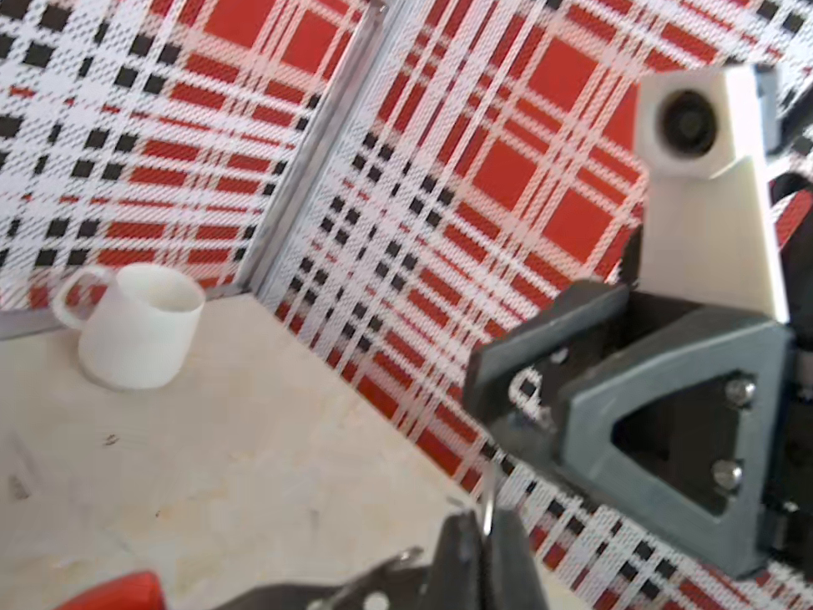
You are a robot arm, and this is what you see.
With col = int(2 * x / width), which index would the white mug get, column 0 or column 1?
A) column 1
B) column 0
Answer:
B)
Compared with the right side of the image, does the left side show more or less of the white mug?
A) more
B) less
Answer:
A)
